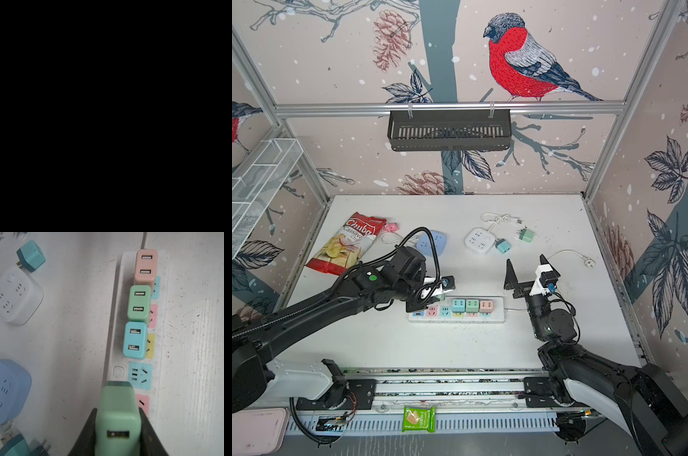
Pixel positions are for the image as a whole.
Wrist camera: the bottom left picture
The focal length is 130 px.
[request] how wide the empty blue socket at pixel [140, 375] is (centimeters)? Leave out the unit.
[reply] 3.3
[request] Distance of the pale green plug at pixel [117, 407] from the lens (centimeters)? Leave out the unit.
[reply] 7.6
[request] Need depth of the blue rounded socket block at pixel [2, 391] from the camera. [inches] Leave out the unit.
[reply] 9.4
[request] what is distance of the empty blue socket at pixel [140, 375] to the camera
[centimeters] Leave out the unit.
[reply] 18.4
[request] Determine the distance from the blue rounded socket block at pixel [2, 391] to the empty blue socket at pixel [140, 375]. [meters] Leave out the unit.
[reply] 0.261
